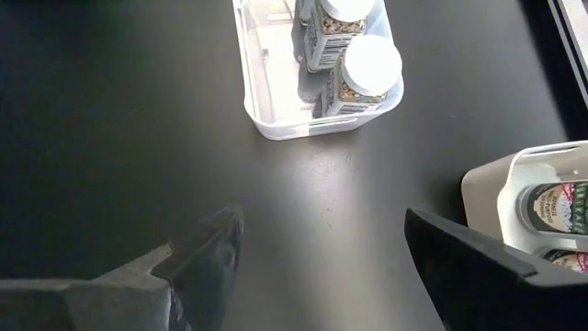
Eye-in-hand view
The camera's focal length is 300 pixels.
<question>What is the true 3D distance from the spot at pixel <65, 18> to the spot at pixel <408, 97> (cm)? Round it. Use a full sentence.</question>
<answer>As the crow flies, the spot at pixel <65, 18> to the spot at pixel <408, 97> is 39 cm.</answer>
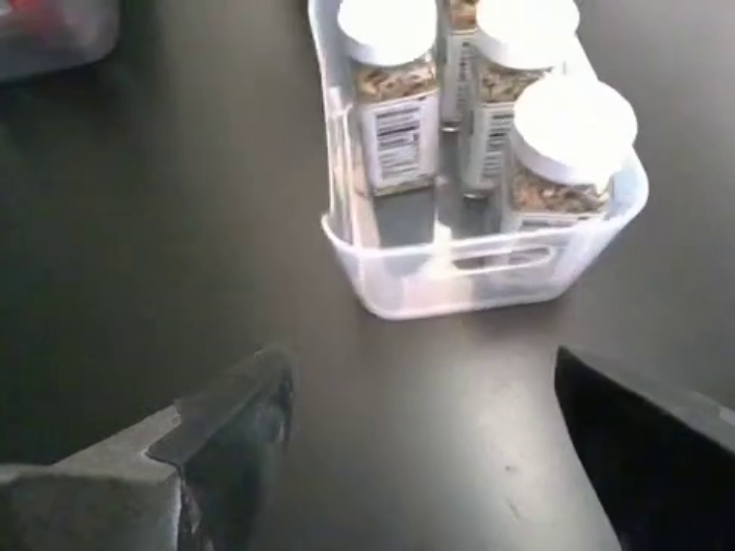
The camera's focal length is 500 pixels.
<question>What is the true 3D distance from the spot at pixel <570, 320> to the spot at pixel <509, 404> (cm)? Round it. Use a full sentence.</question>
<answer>As the crow flies, the spot at pixel <570, 320> to the spot at pixel <509, 404> is 6 cm.</answer>
